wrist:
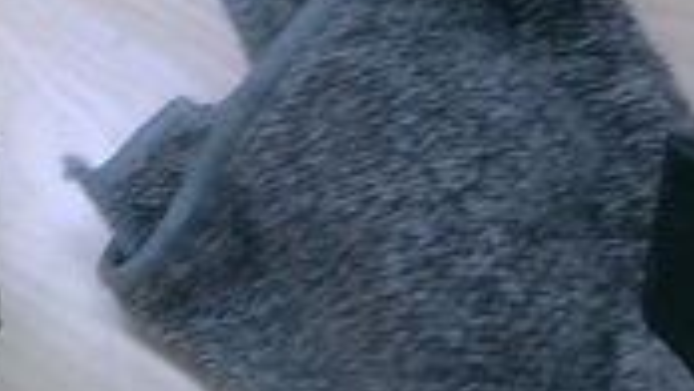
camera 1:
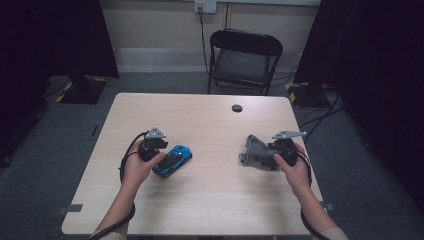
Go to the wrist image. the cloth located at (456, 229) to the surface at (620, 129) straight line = 4.3 cm
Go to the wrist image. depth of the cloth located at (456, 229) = 13.8 cm
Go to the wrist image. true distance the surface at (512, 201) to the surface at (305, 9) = 4.6 cm
